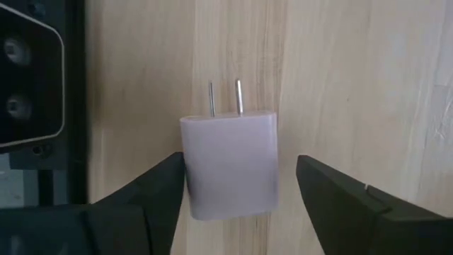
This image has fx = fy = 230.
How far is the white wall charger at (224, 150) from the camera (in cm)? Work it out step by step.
Actual size ≈ 3.8 cm
Edge pixels: (184, 155), (276, 144)
Size in the image = √((276 − 184)² + (155 − 144)²) = 93 px
Distance from the camera = focal length × actual size / size in the image = 230 × 3.8 / 93 = 9.4 cm
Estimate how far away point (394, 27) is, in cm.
12.4
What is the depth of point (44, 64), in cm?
8.5
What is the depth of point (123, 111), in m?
0.114
